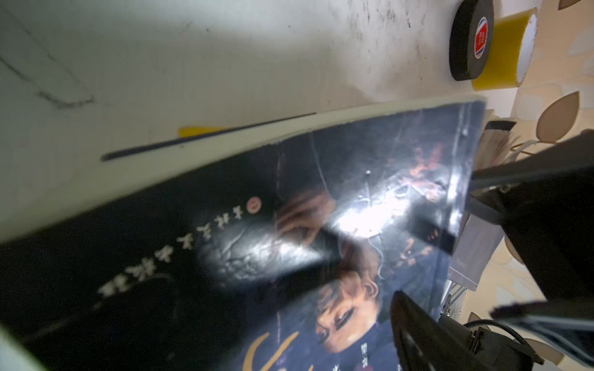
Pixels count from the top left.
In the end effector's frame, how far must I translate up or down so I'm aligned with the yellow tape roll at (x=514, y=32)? up 5.2 inches
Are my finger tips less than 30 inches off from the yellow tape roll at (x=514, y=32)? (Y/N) Y
